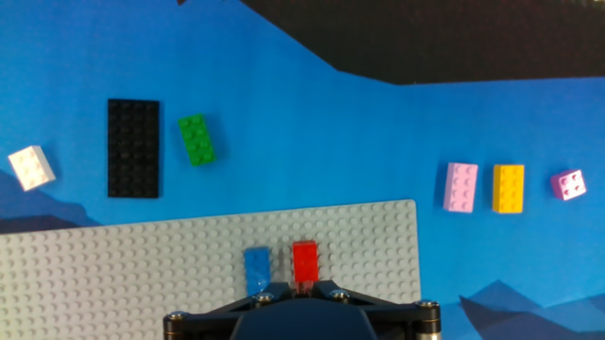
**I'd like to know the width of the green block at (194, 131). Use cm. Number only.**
1.6

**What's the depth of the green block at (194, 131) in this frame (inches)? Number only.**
11.0

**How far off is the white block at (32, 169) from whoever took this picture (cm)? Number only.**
27.6

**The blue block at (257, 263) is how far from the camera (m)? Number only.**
0.285

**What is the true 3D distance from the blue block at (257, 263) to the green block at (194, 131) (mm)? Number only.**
96

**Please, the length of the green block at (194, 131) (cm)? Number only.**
3.1

